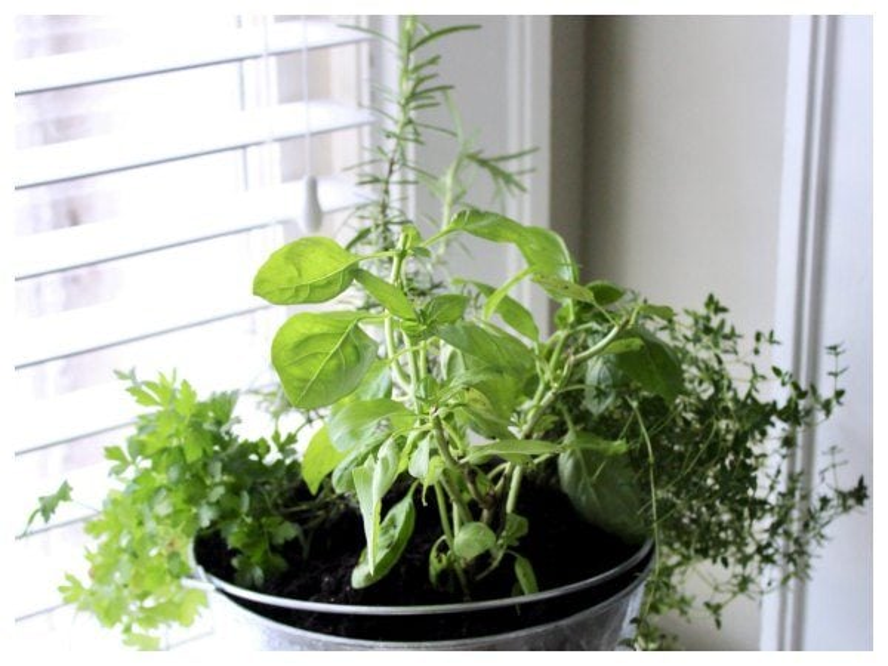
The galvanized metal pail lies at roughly 1.2 m from the camera.
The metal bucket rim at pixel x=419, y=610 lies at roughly 1.2 m from the camera.
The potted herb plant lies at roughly 1.2 m from the camera.
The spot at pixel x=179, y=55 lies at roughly 1.4 m from the camera.
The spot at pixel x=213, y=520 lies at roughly 1.3 m from the camera.
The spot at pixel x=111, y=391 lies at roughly 1.4 m from the camera.
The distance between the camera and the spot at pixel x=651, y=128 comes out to 1.6 m.
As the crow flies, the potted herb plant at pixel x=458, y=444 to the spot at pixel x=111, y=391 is 0.3 m.
